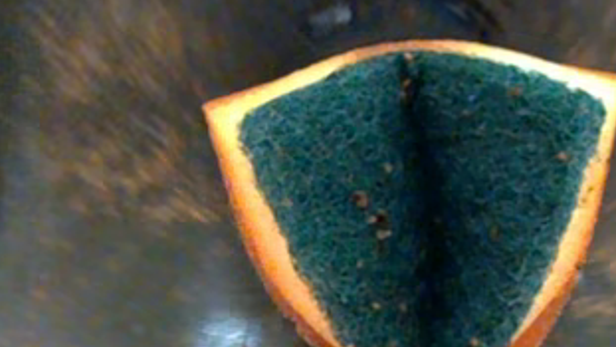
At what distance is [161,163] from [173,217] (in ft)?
0.04

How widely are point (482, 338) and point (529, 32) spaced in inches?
3.12

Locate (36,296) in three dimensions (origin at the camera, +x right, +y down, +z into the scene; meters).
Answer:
(-0.057, 0.026, 0.151)

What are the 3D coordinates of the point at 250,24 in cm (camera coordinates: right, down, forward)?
(-1.1, -3.1, 13.8)

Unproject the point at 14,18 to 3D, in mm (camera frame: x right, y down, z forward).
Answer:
(-60, -32, 144)

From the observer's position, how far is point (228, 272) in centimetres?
14.5

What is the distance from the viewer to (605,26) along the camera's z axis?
12.8 cm

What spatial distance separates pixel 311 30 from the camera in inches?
5.38

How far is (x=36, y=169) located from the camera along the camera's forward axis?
14.8 centimetres

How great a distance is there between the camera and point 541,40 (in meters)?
0.13

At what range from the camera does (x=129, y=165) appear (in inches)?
5.72

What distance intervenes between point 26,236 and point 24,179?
0.48 inches

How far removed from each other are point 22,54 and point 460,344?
0.11 metres

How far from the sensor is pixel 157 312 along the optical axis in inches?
5.85

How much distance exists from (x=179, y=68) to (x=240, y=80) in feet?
0.04

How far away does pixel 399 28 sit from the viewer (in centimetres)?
13.4

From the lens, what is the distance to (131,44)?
142 mm
